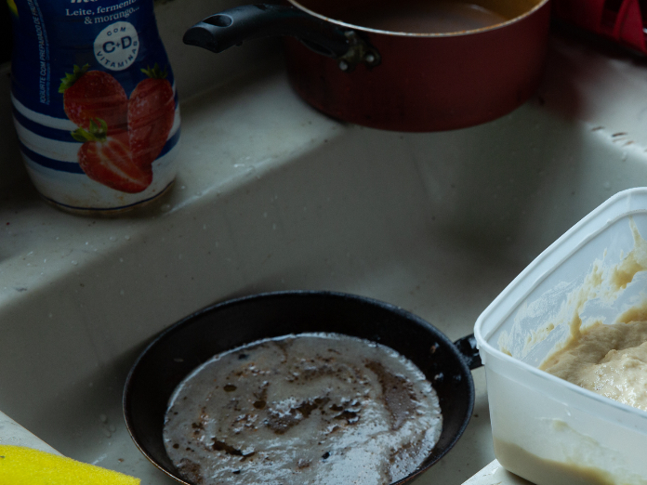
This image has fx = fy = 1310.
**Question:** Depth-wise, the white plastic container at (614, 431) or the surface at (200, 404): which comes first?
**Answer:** Of the surface at (200, 404) and the white plastic container at (614, 431), the one nearer the lens is the white plastic container at (614, 431).

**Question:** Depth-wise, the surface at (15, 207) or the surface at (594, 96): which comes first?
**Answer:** Of the surface at (594, 96) and the surface at (15, 207), the one nearer the lens is the surface at (15, 207).

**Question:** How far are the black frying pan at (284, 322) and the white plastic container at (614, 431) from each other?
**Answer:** Measured point to point, the black frying pan at (284, 322) and the white plastic container at (614, 431) are 14.2 inches apart.

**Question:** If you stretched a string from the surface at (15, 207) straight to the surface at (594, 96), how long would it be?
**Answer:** The surface at (15, 207) and the surface at (594, 96) sit about 17.0 inches from each other.

